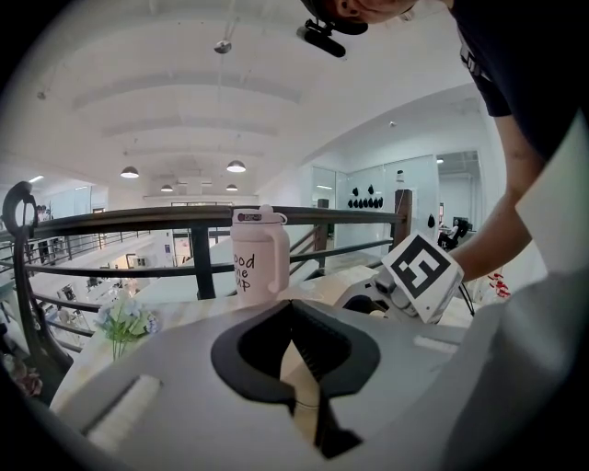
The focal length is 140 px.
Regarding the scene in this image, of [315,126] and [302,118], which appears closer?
[315,126]

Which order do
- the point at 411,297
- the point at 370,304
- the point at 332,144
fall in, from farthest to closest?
the point at 332,144, the point at 370,304, the point at 411,297

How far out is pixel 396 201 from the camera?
1.267 meters

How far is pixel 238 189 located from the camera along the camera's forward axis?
6323 millimetres

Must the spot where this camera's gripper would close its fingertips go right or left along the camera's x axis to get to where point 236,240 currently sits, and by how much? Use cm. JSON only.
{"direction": "left", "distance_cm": 10.2}

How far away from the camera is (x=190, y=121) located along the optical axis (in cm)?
272.5

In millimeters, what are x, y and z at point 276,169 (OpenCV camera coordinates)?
(-523, -2104, 4305)

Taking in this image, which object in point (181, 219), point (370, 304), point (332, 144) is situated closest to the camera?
point (370, 304)

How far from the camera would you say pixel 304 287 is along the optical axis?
0.493 metres

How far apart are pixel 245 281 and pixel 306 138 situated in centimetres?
325.8

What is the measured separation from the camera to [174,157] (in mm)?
4048

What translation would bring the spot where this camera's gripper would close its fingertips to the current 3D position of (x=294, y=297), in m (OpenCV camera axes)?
(-0.003, 0.154, 0.317)

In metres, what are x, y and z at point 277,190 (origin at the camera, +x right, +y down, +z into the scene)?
(-0.543, -1.551, 4.879)

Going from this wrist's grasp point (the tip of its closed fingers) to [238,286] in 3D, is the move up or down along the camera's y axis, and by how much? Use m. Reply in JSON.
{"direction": "down", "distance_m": 0.048}

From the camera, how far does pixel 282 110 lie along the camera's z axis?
9.669ft

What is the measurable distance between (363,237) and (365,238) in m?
0.101

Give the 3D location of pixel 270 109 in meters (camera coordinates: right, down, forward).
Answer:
(-0.577, -3.226, 2.850)

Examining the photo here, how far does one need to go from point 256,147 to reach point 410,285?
19.090 feet

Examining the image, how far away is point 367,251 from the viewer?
12.874 feet

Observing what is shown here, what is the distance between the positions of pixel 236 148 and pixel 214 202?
280.9 centimetres

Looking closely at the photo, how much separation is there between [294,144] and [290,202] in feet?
5.333

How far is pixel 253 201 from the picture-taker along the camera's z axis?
262.64 inches

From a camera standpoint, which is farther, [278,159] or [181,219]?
[278,159]

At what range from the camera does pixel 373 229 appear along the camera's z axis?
11.769ft

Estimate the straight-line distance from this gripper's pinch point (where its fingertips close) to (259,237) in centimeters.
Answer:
13.1

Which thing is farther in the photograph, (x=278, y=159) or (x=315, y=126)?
(x=278, y=159)

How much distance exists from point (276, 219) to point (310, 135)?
9.902ft
